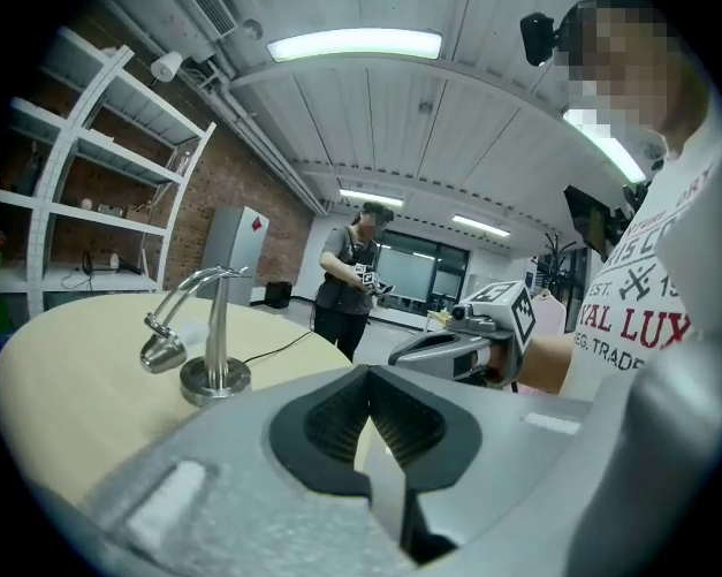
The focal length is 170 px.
Input: From where the camera stands, is the spot at (321, 143) or the spot at (342, 262) closer?
Output: the spot at (342, 262)
Input: Locate a lamp with one point.
Output: (212, 336)
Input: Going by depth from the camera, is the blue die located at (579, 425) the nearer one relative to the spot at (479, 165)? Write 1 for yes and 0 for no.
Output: not visible
